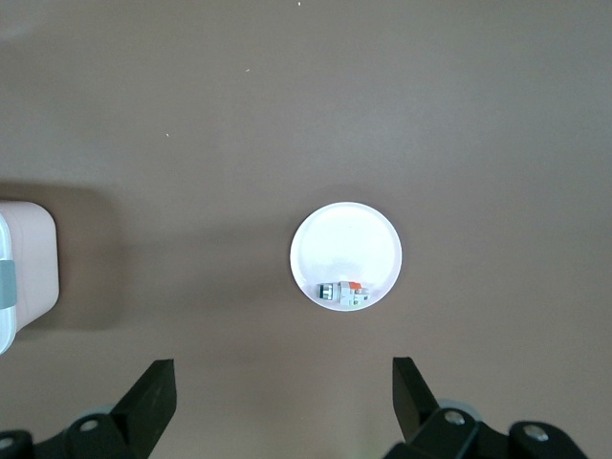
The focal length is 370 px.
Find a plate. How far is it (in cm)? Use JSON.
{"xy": [347, 241], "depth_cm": 62.5}
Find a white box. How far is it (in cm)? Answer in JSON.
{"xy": [29, 239], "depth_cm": 54.5}
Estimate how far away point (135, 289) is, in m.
0.646
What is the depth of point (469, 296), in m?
0.639
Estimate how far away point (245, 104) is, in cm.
59.7
